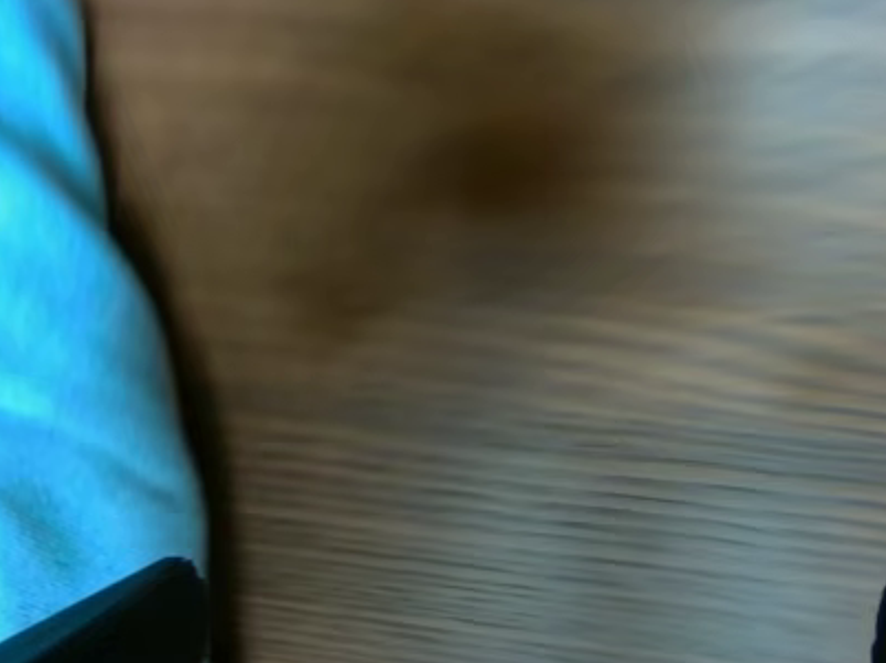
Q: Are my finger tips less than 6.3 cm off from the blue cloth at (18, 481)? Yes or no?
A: no
